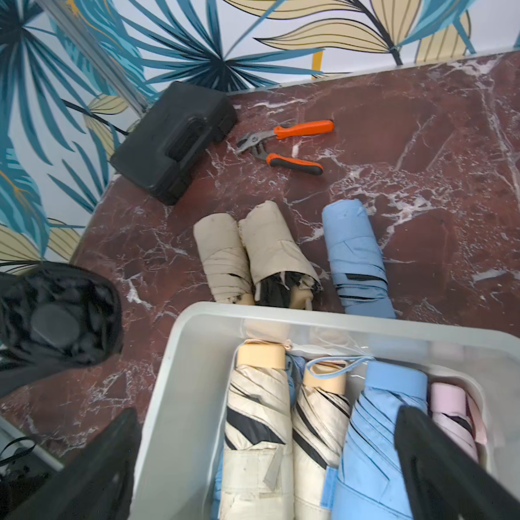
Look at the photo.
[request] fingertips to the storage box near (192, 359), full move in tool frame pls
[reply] left: 7.9 centimetres / down: 13.5 centimetres / forward: 16.0 centimetres
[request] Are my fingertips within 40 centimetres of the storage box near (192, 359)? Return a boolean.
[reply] true
